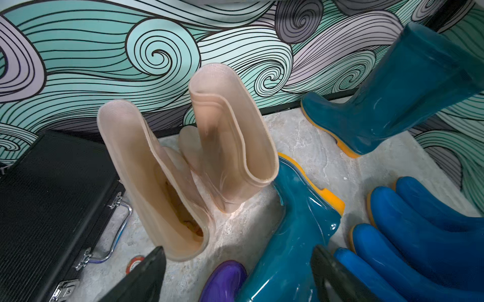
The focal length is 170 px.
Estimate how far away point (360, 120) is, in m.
0.431
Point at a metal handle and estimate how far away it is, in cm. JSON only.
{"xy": [86, 259], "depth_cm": 31.5}
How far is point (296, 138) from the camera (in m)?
0.519
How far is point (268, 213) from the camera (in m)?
0.408
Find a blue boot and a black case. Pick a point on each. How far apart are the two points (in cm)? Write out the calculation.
Blue boot: at (279, 280), depth ≈ 29.4 cm
Black case: at (61, 186), depth ≈ 33.5 cm
Difference in the image plane ≈ 44.7 cm
Depth difference = 33.5 − 29.4 = 4.1 cm
Straight-line distance = √(difference in the image plane² + depth difference²) = √(44.7² + 4.1²) = 44.9 cm
